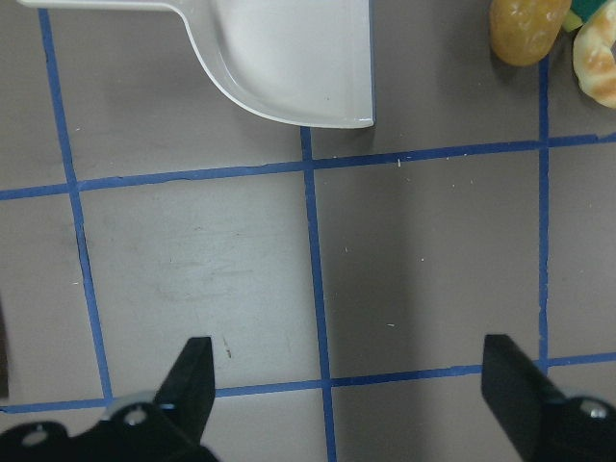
From this vantage point, how far off is the surface at (x=6, y=219)? Looks like 45.9 centimetres.
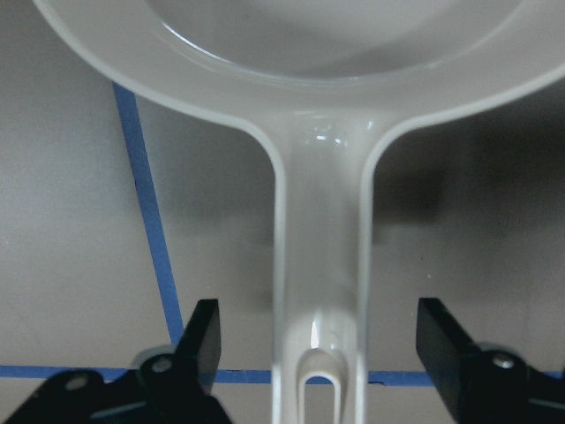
From this vantage point, how far off is the surface at (x=329, y=290)? Looks like 15.2 centimetres.
